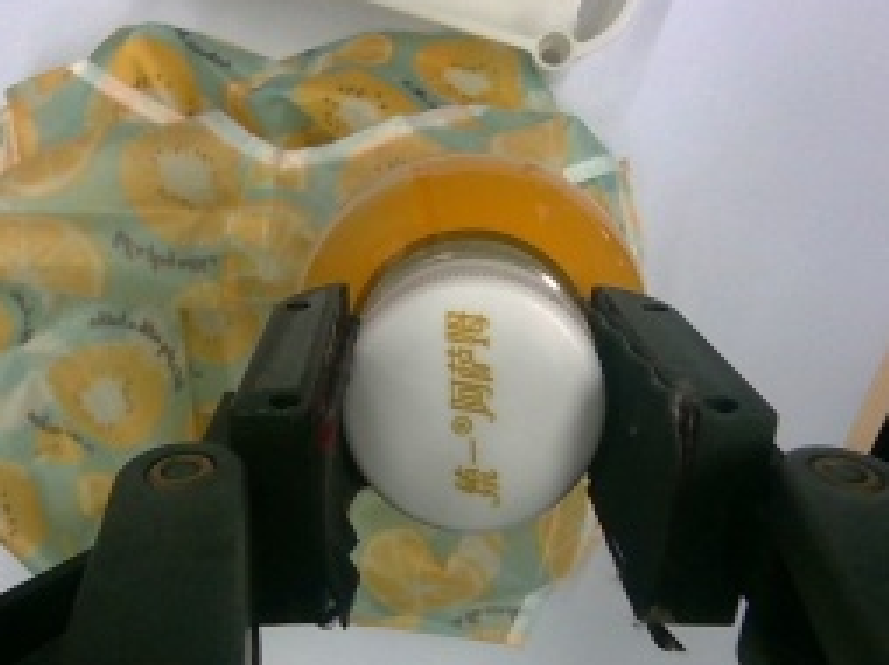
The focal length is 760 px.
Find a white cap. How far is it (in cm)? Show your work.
Location: (474, 411)
Opposite edges: (474, 246), (474, 526)
Size in pixels = 526 − 246 = 280 px
Actual size ≈ 3.5 cm
Depth = focal length × actual size ÷ size in pixels = 760 × 3.5 ÷ 280 = 9.5 cm
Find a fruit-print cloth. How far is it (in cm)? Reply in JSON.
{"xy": [183, 152], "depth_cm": 26.2}
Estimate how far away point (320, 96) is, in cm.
26.9
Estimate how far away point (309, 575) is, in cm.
8.0
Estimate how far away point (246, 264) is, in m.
0.273
